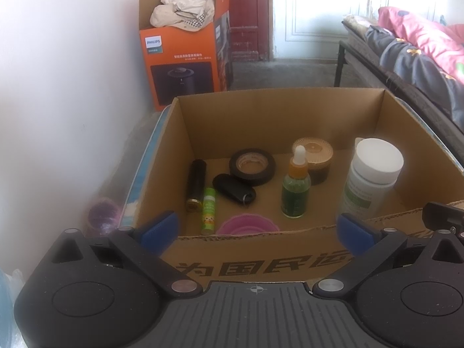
Q1. will need to grip the item @ (233, 188), how wide is it
Use inches.
A1. 1.1

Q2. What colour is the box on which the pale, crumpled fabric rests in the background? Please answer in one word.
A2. Orange

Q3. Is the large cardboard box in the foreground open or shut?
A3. The cardboard box is open at the top.

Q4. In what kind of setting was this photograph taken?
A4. An indoor room

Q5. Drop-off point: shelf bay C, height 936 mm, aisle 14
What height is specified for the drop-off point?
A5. 936 mm

